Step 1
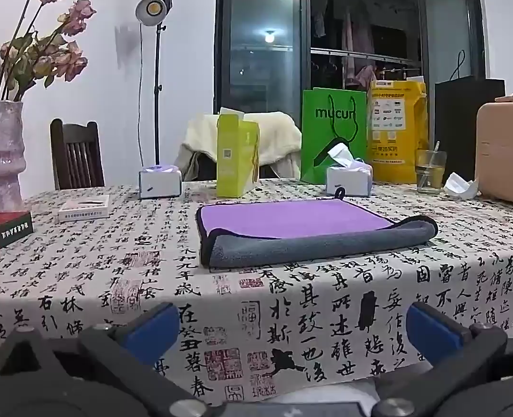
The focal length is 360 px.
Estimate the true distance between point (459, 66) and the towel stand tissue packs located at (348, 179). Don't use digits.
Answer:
Two hundred seventy-one centimetres
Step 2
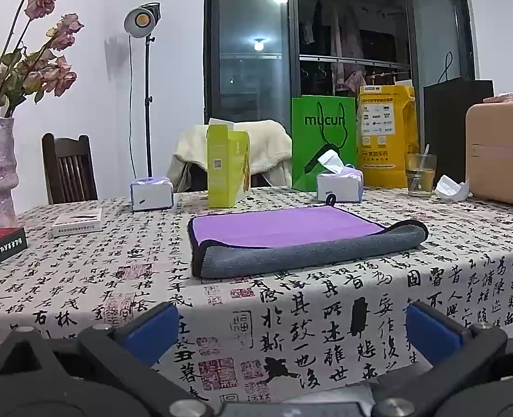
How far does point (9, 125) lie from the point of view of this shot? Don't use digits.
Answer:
Sixty centimetres
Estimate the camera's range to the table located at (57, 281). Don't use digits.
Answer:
Thirty-seven centimetres
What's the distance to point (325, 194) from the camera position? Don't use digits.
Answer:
Eighty centimetres
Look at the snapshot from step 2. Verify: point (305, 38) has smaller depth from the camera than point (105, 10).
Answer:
No
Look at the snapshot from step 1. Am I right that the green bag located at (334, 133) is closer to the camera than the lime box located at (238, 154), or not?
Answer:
No
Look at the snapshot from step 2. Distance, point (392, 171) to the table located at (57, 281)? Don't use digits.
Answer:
Ninety-two centimetres
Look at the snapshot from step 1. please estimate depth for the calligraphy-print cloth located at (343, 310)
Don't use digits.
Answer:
Thirty-four centimetres
